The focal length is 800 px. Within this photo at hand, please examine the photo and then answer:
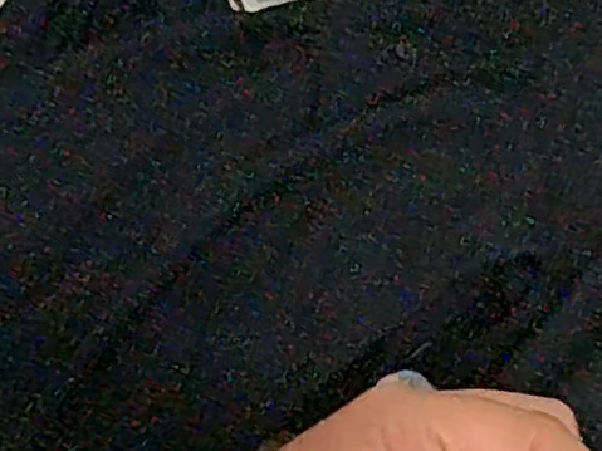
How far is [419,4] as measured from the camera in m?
0.419

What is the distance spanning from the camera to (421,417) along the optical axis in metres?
0.196

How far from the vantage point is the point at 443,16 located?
1.380 feet

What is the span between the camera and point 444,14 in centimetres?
42.2

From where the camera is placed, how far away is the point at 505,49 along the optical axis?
16.39 inches

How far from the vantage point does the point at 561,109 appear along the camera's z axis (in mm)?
402

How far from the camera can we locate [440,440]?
192mm

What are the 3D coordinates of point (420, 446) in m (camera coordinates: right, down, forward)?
(0.029, 0.053, 0.193)

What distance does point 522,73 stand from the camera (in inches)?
16.12

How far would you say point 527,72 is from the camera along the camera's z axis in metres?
0.411
